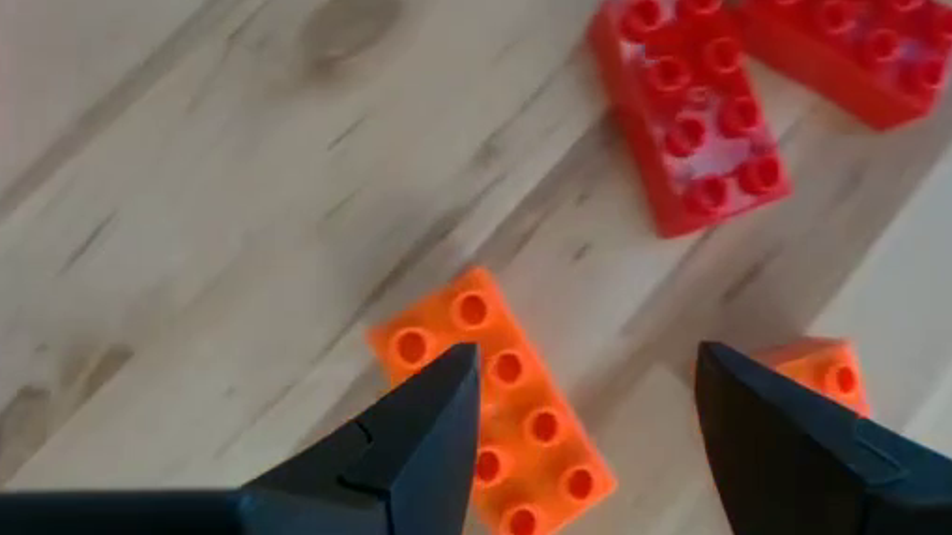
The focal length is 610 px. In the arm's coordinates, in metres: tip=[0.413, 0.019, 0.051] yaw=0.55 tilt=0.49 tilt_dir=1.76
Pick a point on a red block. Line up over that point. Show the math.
Red block: at (664, 43)
Going straight down, the gripper lands at: (536, 352)
Offset right in the picture ≈ 0.028 m
Offset up in the picture ≈ 0.079 m
Picture right, in the arm's axes = (cos(yaw), sin(yaw)) = (cos(0.55), sin(0.55)) = (0.853, 0.523)
Picture up, in the arm's axes = (-sin(yaw), cos(yaw)) = (-0.523, 0.853)
Move = offset right × picture right + offset up × picture up = 0.028 × (0.853, 0.523) + 0.079 × (-0.523, 0.853) = (-0.017, 0.082) m
New position = tip + move = (0.413, 0.019) + (-0.017, 0.082) = (0.396, 0.101) m
Length of the move = √((-0.017)² + 0.082²) = 0.084 m
Lined up before moving (within 0.02 m)? 0.084 ≥ 0.02, so no
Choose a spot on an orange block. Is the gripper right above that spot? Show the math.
Orange block: at (545, 477)
Going straight down, the gripper lands at: (536, 352)
Offset right in the picture ≈ -0.002 m
Offset up in the picture ≈ -0.028 m
Picture right, in the arm's axes = (cos(yaw), sin(yaw)) = (cos(0.55), sin(0.55)) = (0.853, 0.523)
Picture up, in the arm's axes = (-sin(yaw), cos(yaw)) = (-0.523, 0.853)
Move = offset right × picture right + offset up × picture up = -0.002 × (0.853, 0.523) + (-0.028) × (-0.523, 0.853) = (0.013, -0.025) m
New position = tip + move = (0.413, 0.019) + (0.013, -0.025) = (0.426, -0.006) m
Length of the move = √(0.013² + (-0.025)²) = 0.028 m
Lined up (within 0.02 m)? 0.028 ≥ 0.02, so no
